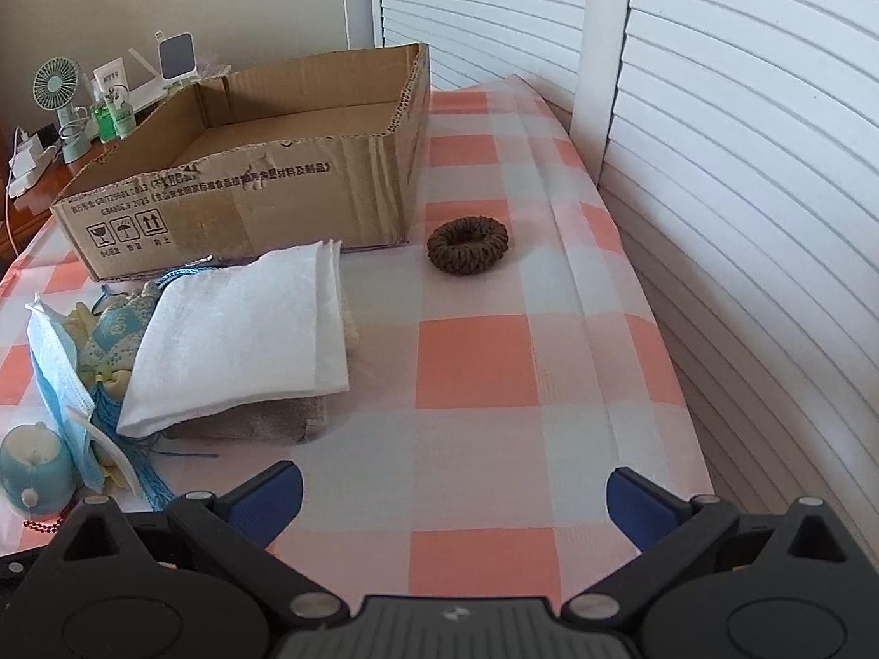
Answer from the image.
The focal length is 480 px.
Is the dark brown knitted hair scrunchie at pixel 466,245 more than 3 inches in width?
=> No.
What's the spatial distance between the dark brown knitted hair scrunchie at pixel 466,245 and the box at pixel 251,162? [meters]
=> 0.131
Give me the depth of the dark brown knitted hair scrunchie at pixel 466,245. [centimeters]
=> 26.3
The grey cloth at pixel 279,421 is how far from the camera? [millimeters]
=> 200
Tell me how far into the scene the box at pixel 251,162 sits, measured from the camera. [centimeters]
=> 22.6
